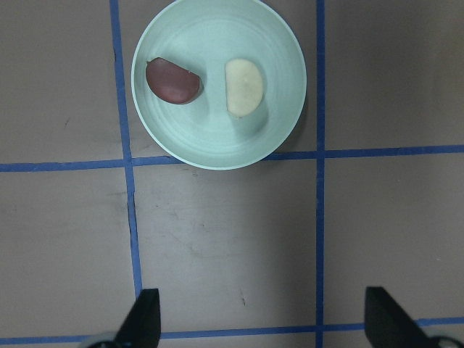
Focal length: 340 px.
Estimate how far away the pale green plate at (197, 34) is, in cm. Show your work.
Actual size: about 19.9 cm
Opposite edges: (131, 84), (305, 84)
Size in pixels = 305 - 131 = 174 px
Distance = focal length * actual size / size in pixels = 340 * 19.9 / 174 = 38.9 cm
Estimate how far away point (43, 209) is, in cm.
42.7
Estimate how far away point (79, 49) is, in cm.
39.7
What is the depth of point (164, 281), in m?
0.45
